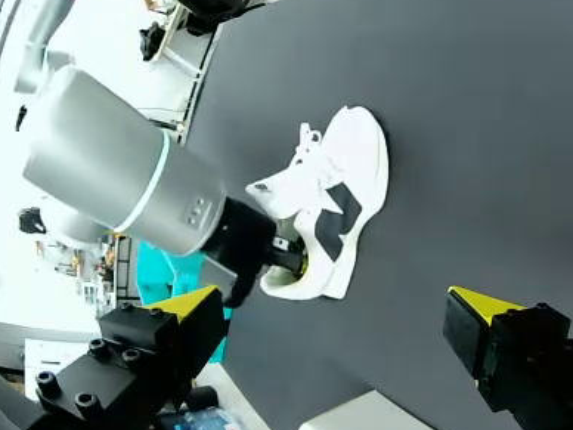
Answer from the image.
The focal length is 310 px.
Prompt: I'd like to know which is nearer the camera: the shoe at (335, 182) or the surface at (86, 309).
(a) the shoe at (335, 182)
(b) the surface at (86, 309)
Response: a

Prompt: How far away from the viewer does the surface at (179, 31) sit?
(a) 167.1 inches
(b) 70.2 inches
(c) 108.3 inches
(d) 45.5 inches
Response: c

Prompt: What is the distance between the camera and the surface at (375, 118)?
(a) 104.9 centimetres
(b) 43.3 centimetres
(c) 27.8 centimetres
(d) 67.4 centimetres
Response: b

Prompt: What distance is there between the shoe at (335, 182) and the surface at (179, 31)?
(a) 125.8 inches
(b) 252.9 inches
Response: a

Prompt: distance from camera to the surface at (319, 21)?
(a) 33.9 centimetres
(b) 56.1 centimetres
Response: b

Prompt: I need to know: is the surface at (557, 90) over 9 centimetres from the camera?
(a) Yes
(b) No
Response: a

